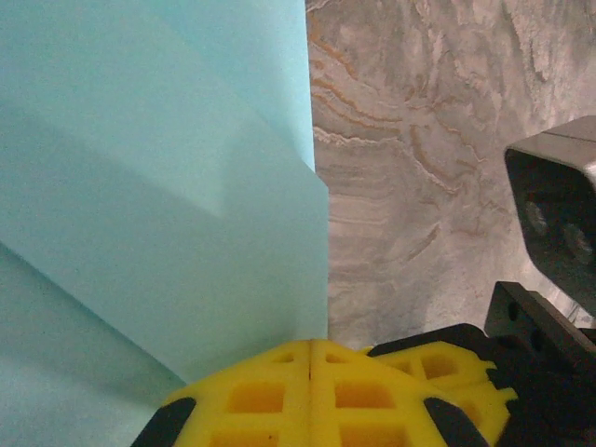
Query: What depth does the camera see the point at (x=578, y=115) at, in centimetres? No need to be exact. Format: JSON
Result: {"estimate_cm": 27}
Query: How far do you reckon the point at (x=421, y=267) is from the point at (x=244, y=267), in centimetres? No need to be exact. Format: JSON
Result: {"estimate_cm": 9}
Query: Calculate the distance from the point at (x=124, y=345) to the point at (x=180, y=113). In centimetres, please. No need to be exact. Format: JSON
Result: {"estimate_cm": 5}
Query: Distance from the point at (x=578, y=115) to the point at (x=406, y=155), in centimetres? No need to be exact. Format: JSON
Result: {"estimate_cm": 23}
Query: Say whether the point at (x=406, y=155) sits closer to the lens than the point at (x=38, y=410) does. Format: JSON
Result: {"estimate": false}
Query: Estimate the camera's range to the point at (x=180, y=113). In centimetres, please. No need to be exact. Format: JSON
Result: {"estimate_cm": 7}
